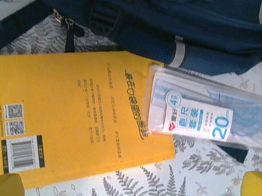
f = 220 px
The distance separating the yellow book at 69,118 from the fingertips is 16.6cm.
